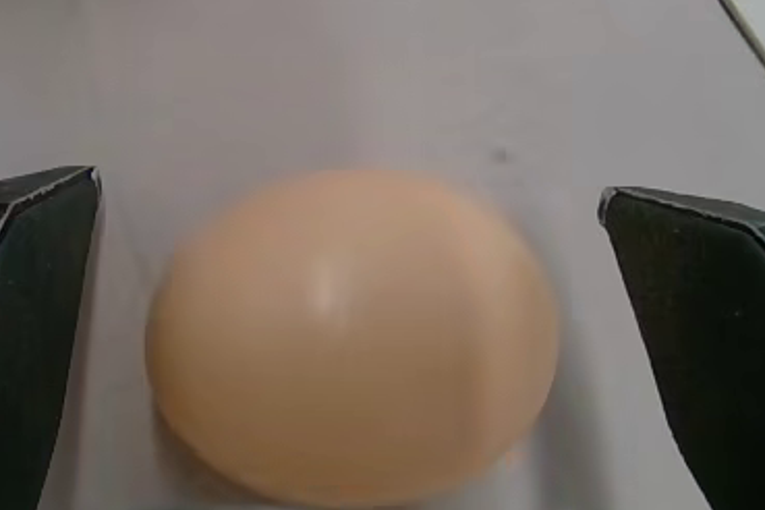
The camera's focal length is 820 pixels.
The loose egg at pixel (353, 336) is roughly 48 mm across.
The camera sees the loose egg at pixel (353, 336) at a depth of 82 mm.
